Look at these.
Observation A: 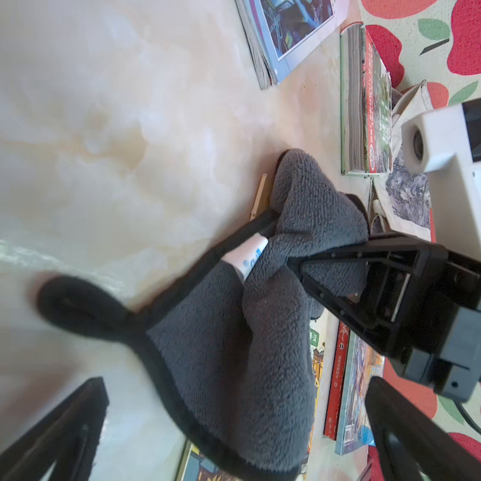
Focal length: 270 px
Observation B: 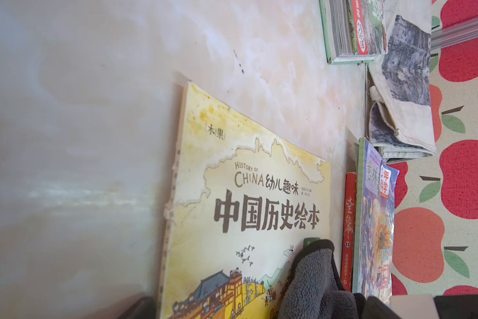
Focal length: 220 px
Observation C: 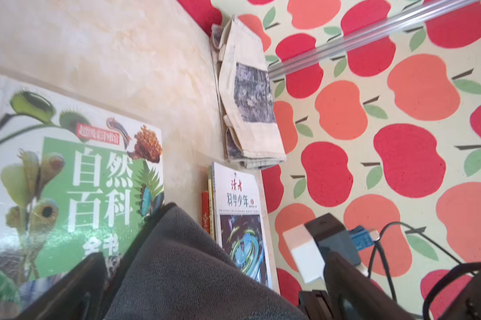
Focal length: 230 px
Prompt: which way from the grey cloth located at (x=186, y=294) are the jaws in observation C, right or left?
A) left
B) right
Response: B) right

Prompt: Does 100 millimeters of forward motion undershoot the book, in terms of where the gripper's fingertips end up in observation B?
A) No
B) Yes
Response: A) No

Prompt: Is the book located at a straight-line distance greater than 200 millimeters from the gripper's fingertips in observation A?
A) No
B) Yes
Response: B) Yes

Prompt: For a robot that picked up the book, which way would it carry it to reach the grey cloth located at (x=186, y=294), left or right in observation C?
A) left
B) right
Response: B) right

